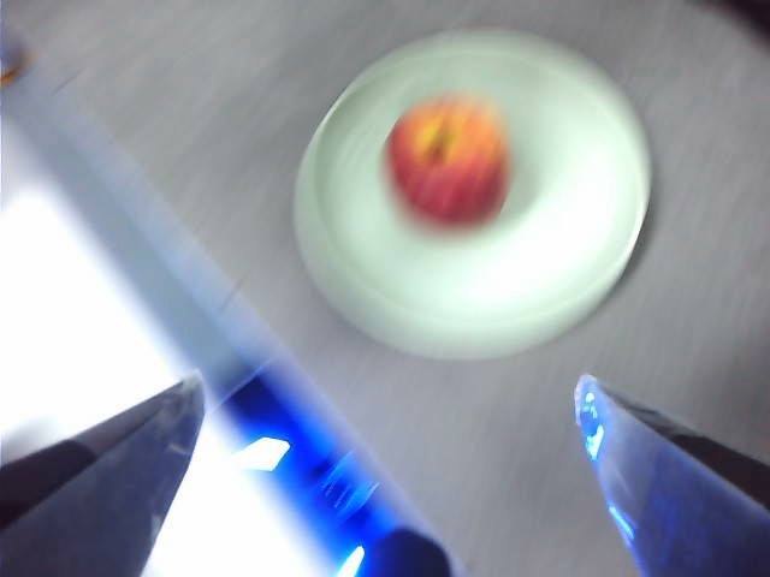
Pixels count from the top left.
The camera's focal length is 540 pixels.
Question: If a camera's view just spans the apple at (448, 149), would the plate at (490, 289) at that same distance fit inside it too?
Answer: no

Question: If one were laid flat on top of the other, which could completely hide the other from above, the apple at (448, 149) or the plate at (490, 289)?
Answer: the plate

